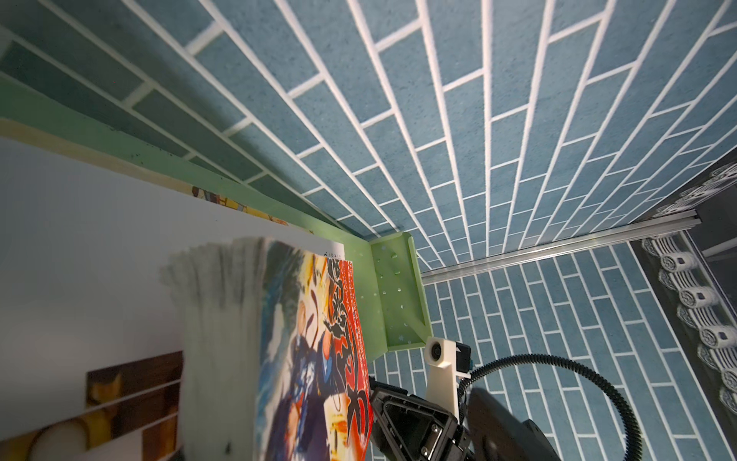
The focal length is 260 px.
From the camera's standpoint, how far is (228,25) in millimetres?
173

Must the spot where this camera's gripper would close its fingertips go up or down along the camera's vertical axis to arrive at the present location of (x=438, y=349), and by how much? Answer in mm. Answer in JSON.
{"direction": "down", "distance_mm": 60}

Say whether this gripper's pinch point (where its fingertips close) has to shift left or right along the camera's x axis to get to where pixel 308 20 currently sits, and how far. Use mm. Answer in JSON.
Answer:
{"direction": "left", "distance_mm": 33}

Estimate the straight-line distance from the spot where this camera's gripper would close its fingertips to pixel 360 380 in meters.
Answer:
0.135

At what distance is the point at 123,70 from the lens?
19.2 centimetres

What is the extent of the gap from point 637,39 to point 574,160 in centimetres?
17.0

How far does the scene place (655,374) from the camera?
1.892 ft

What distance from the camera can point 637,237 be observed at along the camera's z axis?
2.104 ft

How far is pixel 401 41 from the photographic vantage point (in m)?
0.195

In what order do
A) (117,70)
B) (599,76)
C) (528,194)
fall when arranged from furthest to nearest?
(528,194) > (599,76) > (117,70)

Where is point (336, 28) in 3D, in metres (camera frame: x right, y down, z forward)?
(-0.016, -0.148, 0.182)

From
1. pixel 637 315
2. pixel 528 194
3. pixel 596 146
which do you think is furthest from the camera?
pixel 637 315

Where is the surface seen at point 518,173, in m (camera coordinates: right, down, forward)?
(0.234, -0.106, 0.375)

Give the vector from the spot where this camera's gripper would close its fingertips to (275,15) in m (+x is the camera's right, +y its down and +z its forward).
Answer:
(-0.054, -0.198, 0.077)

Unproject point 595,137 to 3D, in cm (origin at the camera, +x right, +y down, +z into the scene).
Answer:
(29.2, -13.2, 31.8)

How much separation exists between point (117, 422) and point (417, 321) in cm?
41.3

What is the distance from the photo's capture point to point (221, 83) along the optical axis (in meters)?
0.209

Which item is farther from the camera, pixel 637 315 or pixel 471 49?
pixel 637 315

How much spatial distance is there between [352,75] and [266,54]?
6.8 centimetres

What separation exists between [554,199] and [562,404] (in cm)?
49.1

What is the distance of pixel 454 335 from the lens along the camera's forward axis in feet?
2.564

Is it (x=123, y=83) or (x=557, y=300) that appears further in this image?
(x=557, y=300)

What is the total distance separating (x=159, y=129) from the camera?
0.243 meters

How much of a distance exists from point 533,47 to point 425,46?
0.090m

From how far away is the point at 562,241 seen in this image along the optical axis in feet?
2.286

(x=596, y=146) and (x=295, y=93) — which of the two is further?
(x=596, y=146)

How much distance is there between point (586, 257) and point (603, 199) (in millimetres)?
277
